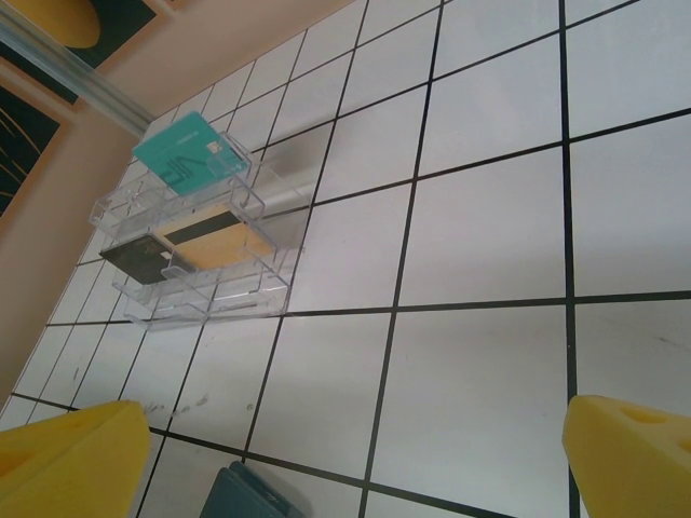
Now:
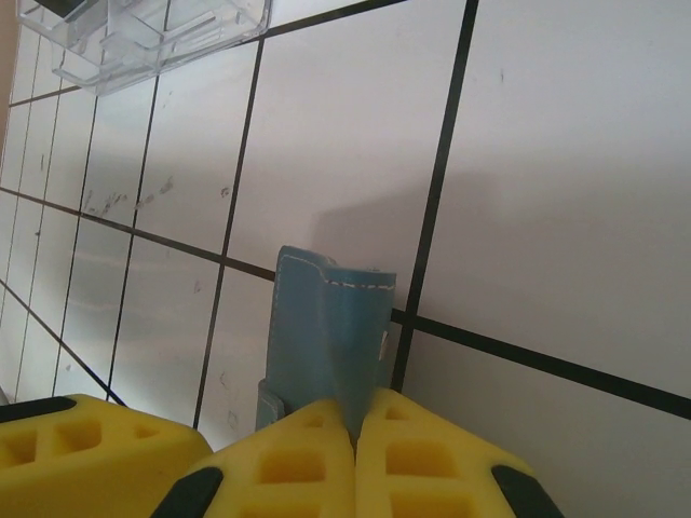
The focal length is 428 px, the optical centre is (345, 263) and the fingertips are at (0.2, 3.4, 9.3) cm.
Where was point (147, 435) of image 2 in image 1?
out of view
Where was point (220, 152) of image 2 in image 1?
[247, 380]
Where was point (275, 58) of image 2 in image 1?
[290, 329]
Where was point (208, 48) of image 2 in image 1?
[245, 315]
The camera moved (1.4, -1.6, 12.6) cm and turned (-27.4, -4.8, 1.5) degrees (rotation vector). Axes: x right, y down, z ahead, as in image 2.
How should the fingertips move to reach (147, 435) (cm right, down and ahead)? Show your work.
Same point in image 1: out of view, so can't triangulate
Depth ≈ 10.4 cm
Right of the camera = (x - centre x) · depth / focal length = (147 - 345) · 10.4 / 428 = -4.8 cm
Down from the camera = (y - centre y) · depth / focal length = (435 - 263) · 10.4 / 428 = 4.2 cm
From the fingertips = (right, down, depth) - fingertips = (-4.8, 4.2, 10.4) - (0.2, 3.4, 9.3) = (-5.0, 0.8, 1.1) cm
Between the fingers? no
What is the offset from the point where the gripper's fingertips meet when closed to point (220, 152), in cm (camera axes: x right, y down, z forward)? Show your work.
Same point in image 1: (247, 380)
Lens distortion: small
Without the rotation = (247, 380) rotated by (27.4, 4.8, -1.5) degrees = (286, 173)
Disparity in x = 286 - 220 = 66 px
Pixels from centre = 286 - 345 = -59 px
Depth = (focal length · move right - pixels from centre · move ahead) / disparity = (428 · 1.4 - (-59) · 12.6) / 66 = (599.2 - (-743.4)) / 66 = 1342.6 / 66 = 20.3 cm
Right of the camera = (x - centre x) · depth / focal length = (220 - 345) · 20.3 / 428 = -5.9 cm
Down from the camera = (y - centre y) · depth / focal length = (152 - 263) · 20.3 / 428 = -5.3 cm
From the fingertips = (right, down, depth) - fingertips = (-5.9, -5.3, 20.3) - (0.2, 3.4, 9.3) = (-6.1, -8.7, 11.0) cm
Between the fingers? no
